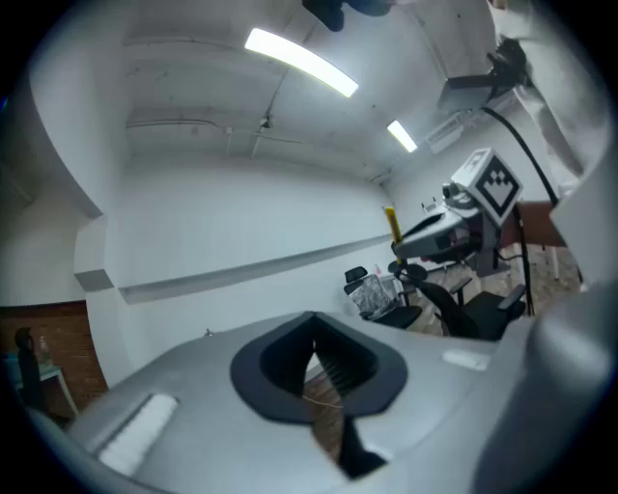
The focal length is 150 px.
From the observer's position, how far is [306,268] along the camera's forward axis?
1.697 meters

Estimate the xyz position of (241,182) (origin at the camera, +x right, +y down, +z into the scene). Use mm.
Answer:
(-753, -711, 1480)

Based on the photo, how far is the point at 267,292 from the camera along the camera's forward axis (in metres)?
1.382

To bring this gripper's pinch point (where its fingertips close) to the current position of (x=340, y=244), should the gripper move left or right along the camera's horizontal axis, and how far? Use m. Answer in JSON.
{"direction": "right", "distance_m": 0.415}

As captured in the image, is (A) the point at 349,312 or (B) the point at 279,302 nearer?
(B) the point at 279,302

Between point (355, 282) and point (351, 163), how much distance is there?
214.9cm

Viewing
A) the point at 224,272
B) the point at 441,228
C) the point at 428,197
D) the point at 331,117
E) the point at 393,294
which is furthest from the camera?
the point at 428,197

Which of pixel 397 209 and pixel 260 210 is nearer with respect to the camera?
pixel 260 210

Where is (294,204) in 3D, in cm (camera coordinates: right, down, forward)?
(-17.6, -52.6, 177.7)

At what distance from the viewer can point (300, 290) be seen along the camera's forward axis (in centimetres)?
156.9

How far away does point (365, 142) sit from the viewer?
2.193 metres

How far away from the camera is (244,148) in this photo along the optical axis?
154.2cm

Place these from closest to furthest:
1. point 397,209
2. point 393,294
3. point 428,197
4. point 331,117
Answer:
1. point 331,117
2. point 393,294
3. point 428,197
4. point 397,209

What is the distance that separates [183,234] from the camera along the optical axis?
1020mm

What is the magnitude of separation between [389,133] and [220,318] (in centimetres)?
362.8

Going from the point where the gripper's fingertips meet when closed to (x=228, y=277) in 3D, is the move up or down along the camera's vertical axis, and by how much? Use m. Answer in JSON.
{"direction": "down", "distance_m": 0.238}

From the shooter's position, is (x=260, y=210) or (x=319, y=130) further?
(x=319, y=130)

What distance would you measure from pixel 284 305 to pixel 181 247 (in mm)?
1096

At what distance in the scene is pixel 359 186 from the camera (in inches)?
114.58

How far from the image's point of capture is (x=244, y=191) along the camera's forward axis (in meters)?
1.466

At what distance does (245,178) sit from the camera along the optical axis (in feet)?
5.011

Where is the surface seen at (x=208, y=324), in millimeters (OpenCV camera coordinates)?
(-862, 674, 1014)

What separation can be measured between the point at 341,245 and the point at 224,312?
1.577 metres

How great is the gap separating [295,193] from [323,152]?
0.885 metres

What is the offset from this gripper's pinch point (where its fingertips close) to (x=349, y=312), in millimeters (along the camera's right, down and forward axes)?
(523, 828, 1700)

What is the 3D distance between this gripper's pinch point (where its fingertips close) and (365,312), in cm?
132.2

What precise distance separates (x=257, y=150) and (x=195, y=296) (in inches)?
71.41
